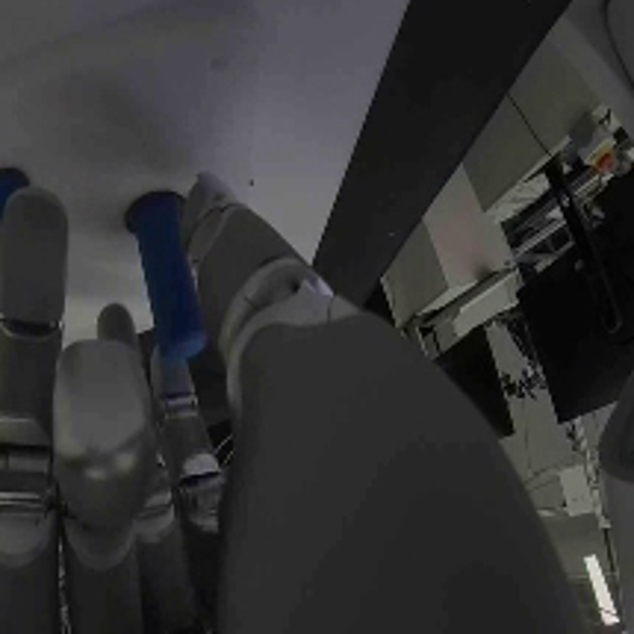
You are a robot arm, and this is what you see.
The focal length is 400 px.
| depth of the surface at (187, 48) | 89 millimeters |
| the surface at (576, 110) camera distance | 802 millimeters |
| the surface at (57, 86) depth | 76 millimeters |
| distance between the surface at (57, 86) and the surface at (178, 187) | 55 millimeters |
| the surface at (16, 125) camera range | 77 millimeters |
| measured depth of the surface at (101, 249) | 133 millimeters |
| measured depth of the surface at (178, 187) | 129 millimeters |
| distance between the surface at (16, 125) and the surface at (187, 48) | 45 millimeters |
